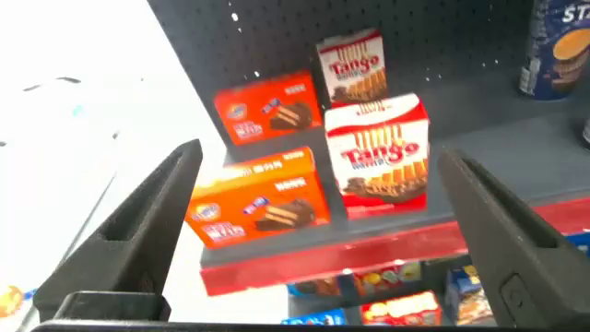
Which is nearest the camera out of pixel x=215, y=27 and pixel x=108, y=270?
pixel x=108, y=270
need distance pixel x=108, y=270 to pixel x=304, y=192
27.0cm
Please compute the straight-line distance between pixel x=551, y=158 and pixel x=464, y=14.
26.2cm
